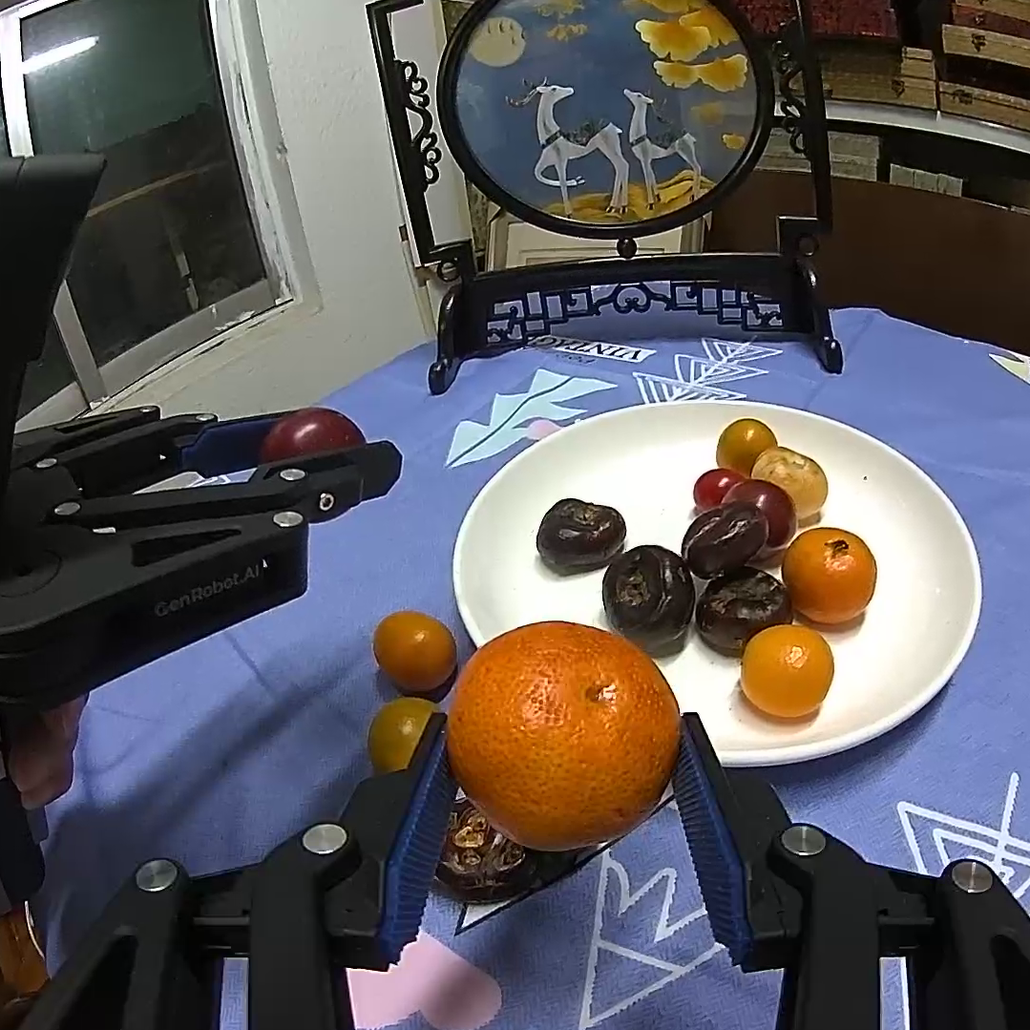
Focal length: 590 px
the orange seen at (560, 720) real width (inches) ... 1.7
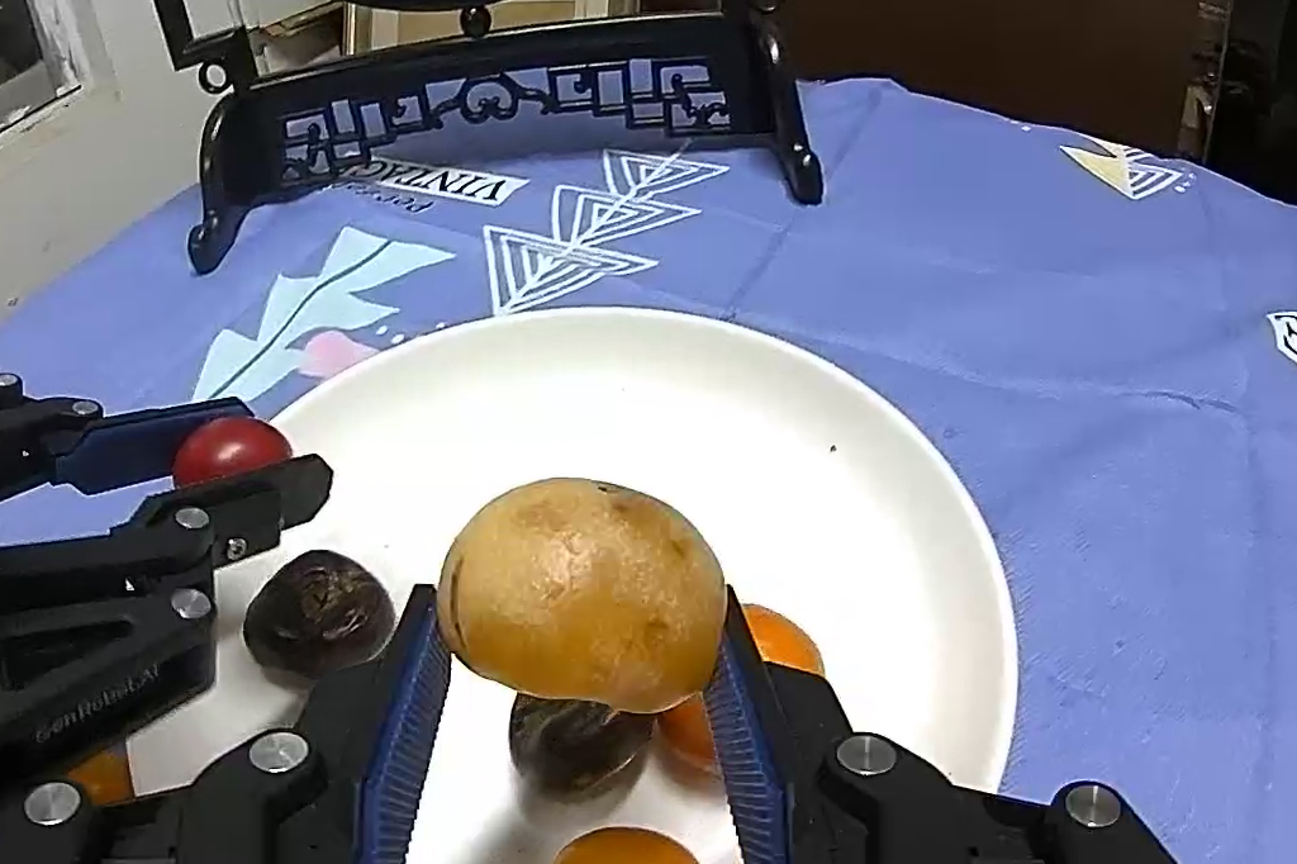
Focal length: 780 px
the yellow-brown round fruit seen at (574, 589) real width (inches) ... 1.5
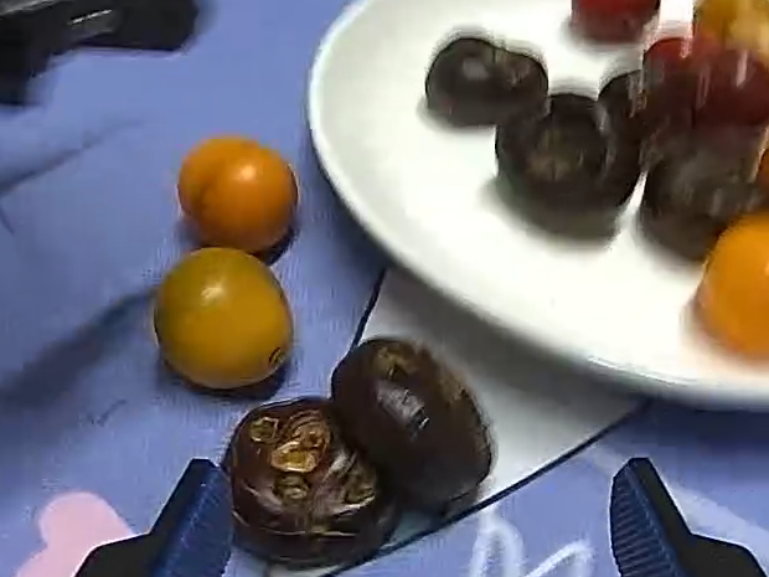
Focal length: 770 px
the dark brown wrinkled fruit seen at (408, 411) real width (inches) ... 1.0
